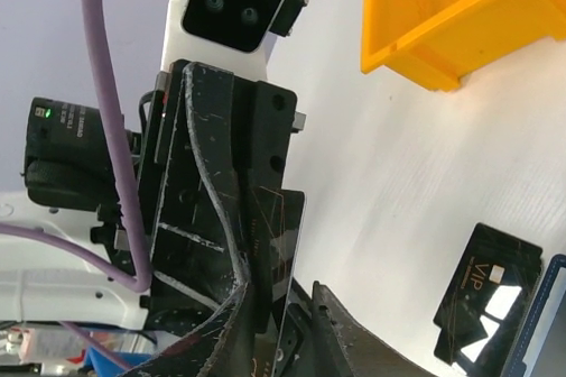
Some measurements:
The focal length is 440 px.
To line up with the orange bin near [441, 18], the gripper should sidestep right.
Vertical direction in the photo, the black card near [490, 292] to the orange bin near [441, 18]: up.
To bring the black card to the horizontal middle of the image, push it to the left.
